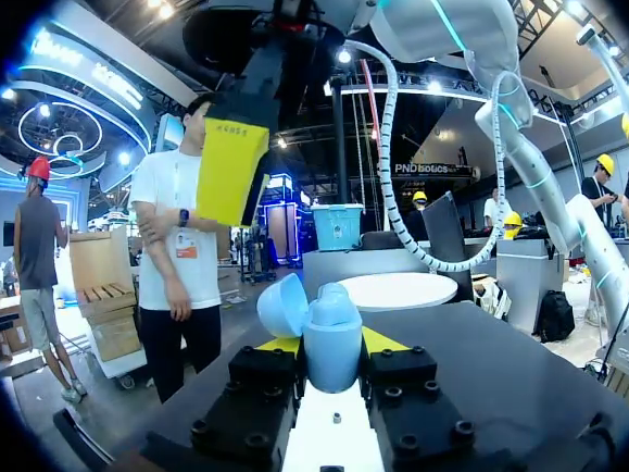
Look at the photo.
Along the camera's viewing axis, pixel (x=281, y=178) is 609cm out.
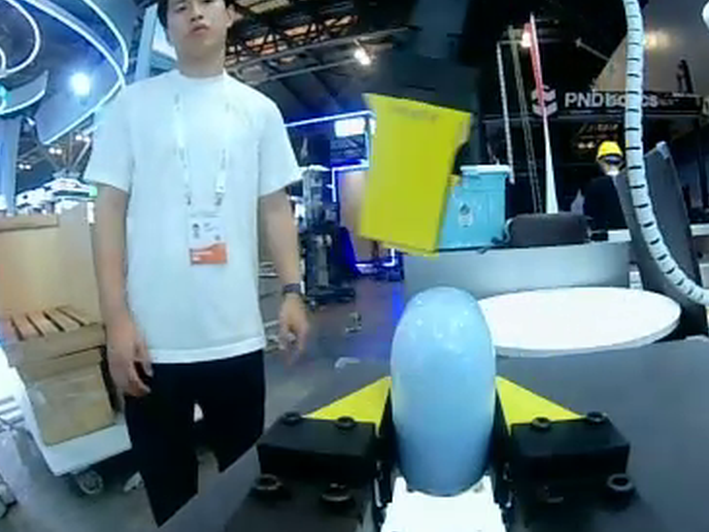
Along the camera's viewing axis, pixel (x=166, y=404) is 78cm out.
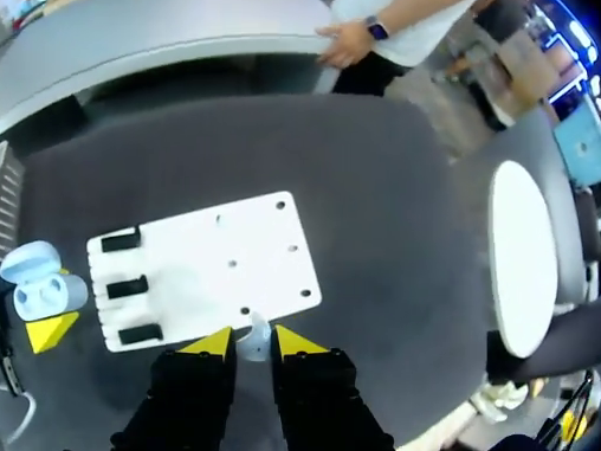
Along the camera's viewing axis, pixel (x=341, y=66) is 50cm out.
